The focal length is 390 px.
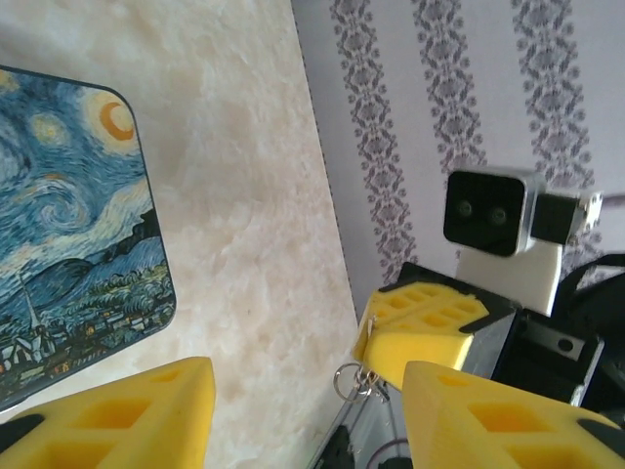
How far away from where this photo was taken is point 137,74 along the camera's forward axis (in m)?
0.31

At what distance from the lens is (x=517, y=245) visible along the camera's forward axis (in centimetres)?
18.5

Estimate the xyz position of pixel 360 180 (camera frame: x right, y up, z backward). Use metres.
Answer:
(0.099, 0.103, -0.693)

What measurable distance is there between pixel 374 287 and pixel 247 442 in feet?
1.35

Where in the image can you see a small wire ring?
(352, 379)

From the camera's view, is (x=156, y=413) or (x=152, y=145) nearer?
(x=156, y=413)

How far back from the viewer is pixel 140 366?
0.27 metres

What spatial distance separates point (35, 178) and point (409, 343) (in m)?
0.16

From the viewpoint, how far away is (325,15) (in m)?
0.67

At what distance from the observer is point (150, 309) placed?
199 mm

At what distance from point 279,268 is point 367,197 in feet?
0.96

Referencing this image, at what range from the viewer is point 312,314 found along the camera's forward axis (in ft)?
1.70

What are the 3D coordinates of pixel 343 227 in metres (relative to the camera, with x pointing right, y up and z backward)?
(0.070, 0.020, -0.720)

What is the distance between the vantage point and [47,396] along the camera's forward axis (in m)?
0.22

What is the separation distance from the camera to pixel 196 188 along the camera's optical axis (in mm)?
353

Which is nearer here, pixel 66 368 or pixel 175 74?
pixel 66 368

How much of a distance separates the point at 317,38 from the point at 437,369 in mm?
707

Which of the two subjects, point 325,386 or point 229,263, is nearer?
point 229,263
